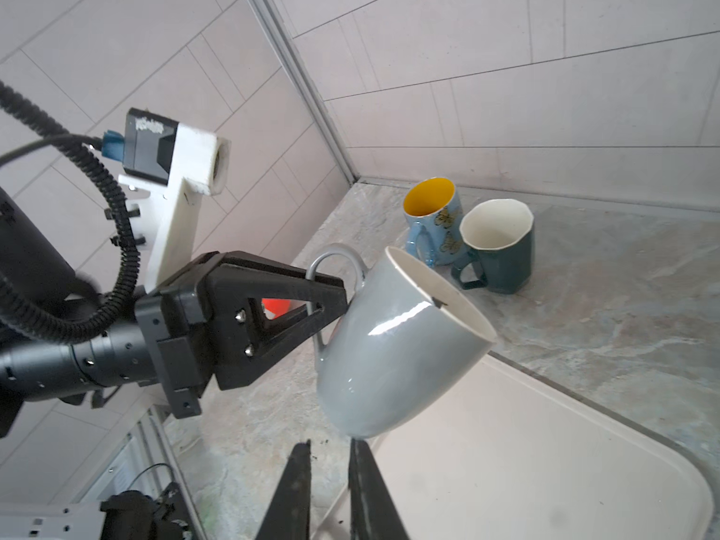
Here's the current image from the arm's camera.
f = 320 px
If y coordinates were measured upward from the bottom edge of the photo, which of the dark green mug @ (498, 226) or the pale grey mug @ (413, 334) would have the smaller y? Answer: the pale grey mug
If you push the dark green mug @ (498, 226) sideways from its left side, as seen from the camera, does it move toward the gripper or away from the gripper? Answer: away from the gripper
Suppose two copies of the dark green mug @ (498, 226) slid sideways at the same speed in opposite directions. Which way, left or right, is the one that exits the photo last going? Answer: left
